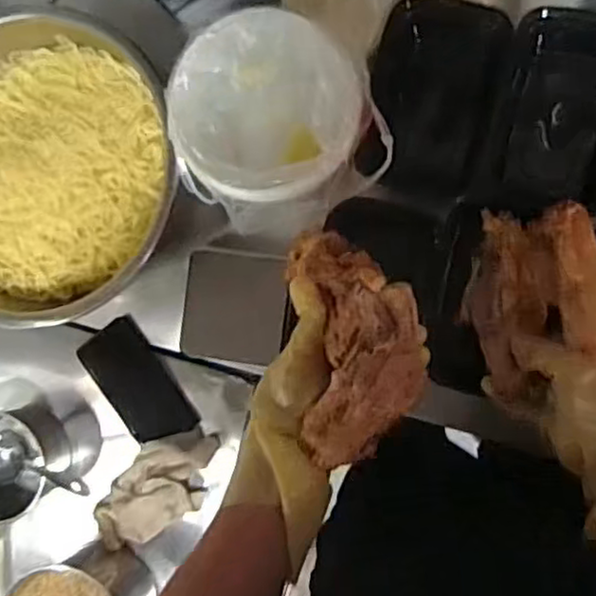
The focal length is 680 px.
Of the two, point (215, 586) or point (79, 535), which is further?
point (79, 535)

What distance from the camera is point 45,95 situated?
0.838 meters

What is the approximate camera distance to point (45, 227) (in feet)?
2.707

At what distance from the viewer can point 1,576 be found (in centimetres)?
93.8

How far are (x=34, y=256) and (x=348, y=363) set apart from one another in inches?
18.69

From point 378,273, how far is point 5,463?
61.6 centimetres

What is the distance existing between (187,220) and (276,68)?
1.023ft

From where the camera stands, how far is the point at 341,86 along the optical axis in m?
0.650

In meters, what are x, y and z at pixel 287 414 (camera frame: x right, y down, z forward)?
(-0.007, 0.098, 0.583)

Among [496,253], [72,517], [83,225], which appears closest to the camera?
[496,253]

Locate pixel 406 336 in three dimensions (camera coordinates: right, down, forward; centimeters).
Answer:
(9.1, 3.2, 55.7)

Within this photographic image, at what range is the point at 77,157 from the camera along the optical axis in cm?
80.8

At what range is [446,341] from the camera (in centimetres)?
75.0

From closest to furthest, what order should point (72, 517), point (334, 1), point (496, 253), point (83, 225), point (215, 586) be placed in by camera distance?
point (215, 586)
point (496, 253)
point (334, 1)
point (83, 225)
point (72, 517)

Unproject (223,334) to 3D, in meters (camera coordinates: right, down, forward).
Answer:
(-0.088, 0.044, 0.833)

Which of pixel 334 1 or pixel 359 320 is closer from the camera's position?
pixel 359 320

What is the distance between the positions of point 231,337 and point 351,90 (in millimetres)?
339

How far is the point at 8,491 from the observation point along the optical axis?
3.034 feet

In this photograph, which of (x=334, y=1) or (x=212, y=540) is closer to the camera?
(x=212, y=540)

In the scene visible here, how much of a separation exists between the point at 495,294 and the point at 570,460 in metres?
0.175

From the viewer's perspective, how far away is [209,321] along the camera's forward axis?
827 mm

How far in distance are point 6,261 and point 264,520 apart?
489 mm

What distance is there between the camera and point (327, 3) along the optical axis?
0.737 m
